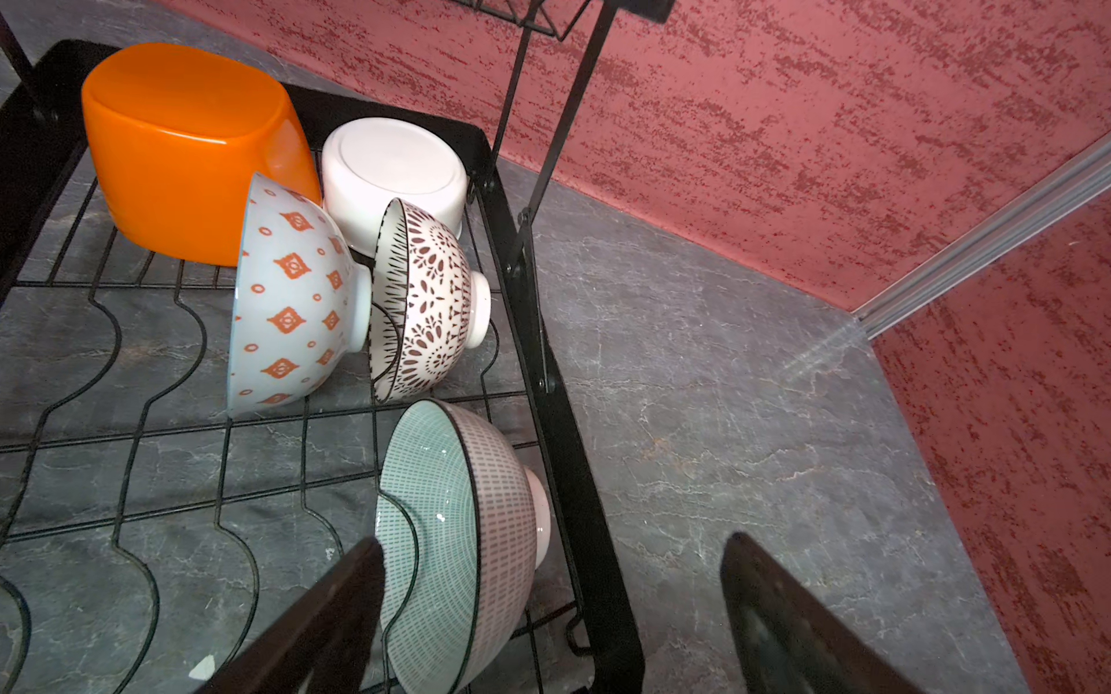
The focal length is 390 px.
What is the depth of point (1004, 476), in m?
0.43
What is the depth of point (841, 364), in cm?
49.6
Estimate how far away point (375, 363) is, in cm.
26.9
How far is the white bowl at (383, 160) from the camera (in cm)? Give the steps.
Real size: about 10.1 cm
Edges: (324, 198), (462, 165)
Size in the image = sqrt((462 - 324)^2 + (198 - 165)^2) = 142 px
Distance = focal length * real size / size in the image = 390 * 10.1 / 142 = 27.7 cm
